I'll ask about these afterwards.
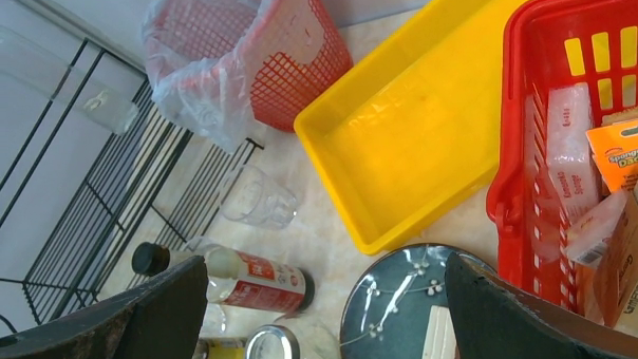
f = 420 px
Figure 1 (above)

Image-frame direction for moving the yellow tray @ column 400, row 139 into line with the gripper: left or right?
left

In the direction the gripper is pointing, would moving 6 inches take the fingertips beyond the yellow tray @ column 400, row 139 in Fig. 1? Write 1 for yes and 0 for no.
0

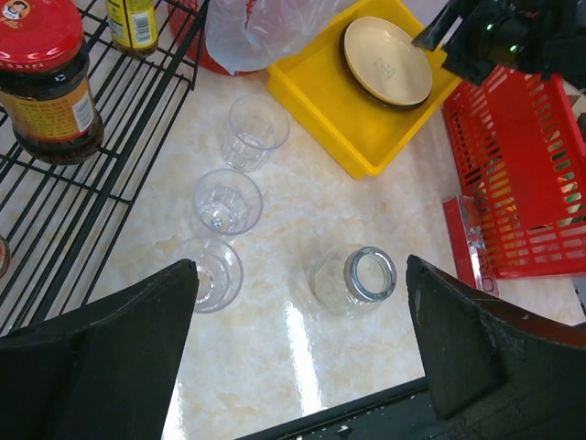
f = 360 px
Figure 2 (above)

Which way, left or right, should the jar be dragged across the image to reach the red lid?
left

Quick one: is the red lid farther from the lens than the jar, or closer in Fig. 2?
closer

